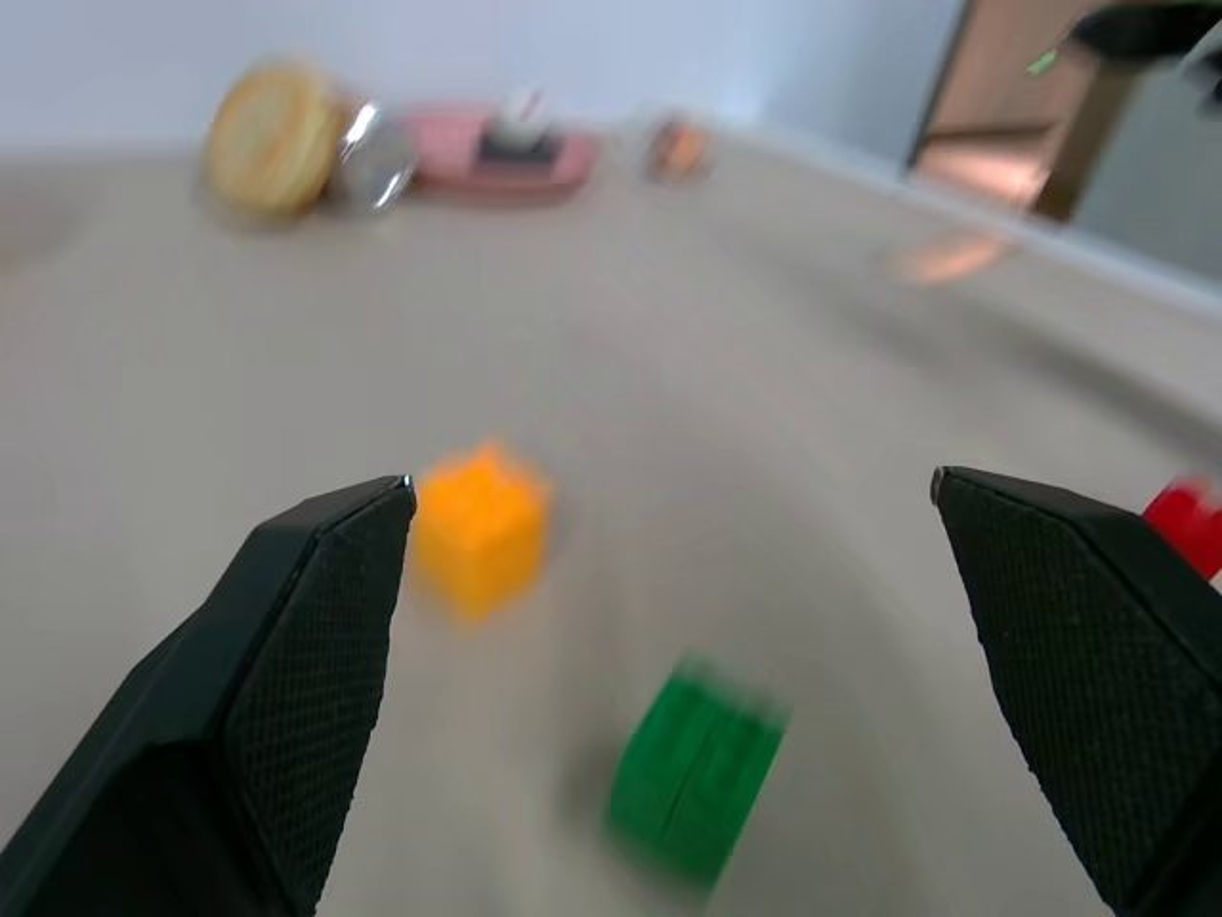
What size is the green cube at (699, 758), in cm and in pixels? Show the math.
Physical span ≈ 4.4 cm
Edges: (651, 856), (734, 690)
Span in the image = √((734 - 651)² + (856 - 690)²) = 186 px
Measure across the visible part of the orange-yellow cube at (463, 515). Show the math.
Physical span ≈ 4.9 cm
Edges: (422, 480), (535, 577)
Span in the image = √((535 - 422)² + (577 - 480)²) = 149 px
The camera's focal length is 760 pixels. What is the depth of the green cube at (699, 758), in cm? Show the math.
Depth = focal length × physical span / span in the image = 760 × 4.4 / 186 = 18.0 cm
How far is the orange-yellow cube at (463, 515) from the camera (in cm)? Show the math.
Depth = focal length × physical span / span in the image = 760 × 4.9 / 149 = 25.0 cm
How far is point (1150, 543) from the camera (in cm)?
7.1
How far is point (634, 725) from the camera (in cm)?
21.0
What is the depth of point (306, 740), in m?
0.067
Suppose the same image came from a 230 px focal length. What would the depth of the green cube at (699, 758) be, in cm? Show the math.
Depth = focal length × physical span / span in the image = 230 × 4.4 / 186 = 5.4 cm
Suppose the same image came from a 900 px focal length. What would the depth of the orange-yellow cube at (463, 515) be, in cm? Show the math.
Depth = focal length × physical span / span in the image = 900 × 4.9 / 149 = 29.6 cm
